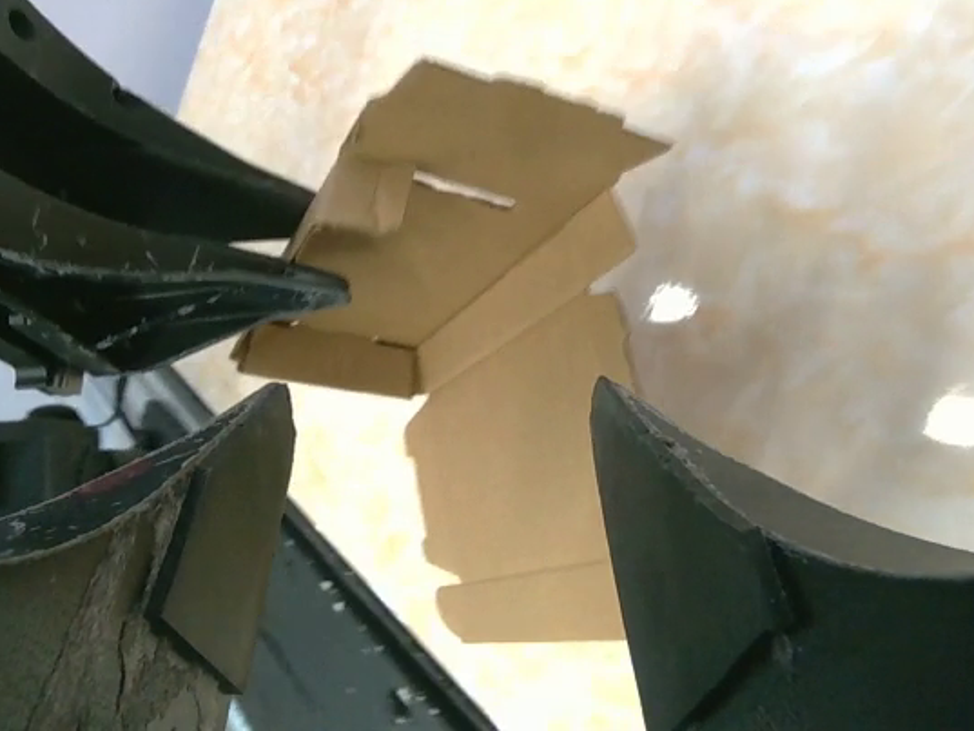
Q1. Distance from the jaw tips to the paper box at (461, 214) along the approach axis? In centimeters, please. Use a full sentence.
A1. Depth-wise, along the approach, the paper box at (461, 214) lies in front of the fingers by 8.9 centimeters.

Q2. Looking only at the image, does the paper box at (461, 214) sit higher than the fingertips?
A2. Yes.

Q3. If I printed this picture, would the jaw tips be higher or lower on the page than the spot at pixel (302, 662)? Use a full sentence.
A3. In the picture, the jaw tips appear higher than the spot at pixel (302, 662).

